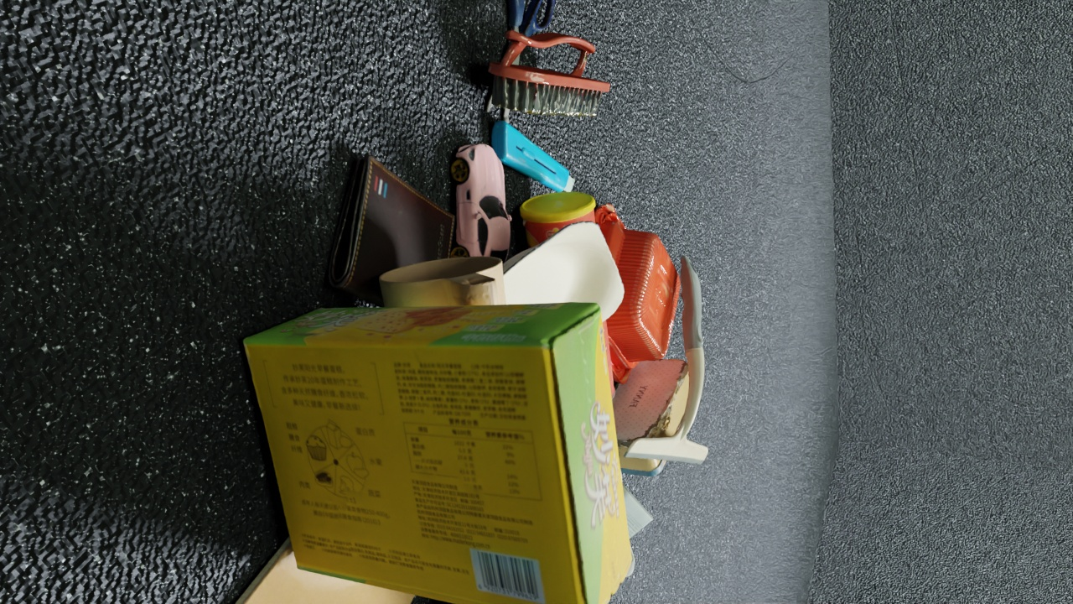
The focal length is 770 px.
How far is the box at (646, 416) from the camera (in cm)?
95.6
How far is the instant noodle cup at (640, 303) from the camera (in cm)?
90.0
